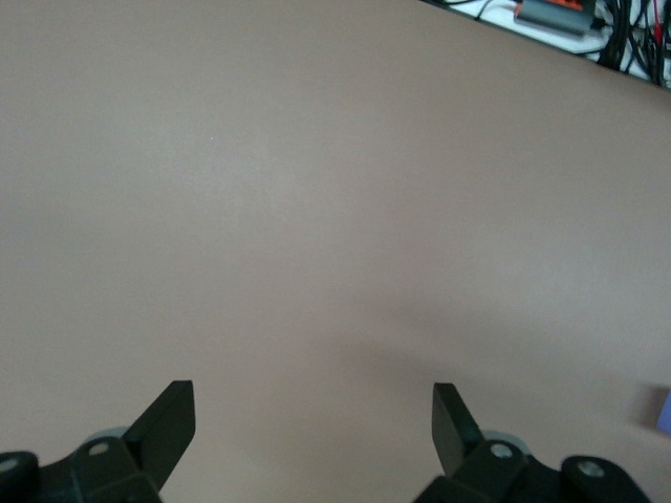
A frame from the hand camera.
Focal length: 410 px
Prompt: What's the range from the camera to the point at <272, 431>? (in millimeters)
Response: Approx. 568 mm.

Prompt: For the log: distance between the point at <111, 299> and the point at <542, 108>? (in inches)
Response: Approx. 25.5 in.

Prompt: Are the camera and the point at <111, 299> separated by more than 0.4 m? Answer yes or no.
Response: Yes.

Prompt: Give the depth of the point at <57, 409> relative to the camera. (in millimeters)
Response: Approx. 570 mm.

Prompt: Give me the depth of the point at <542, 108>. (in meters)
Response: Approx. 0.547 m.

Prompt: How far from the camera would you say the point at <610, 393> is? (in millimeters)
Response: Approx. 562 mm.

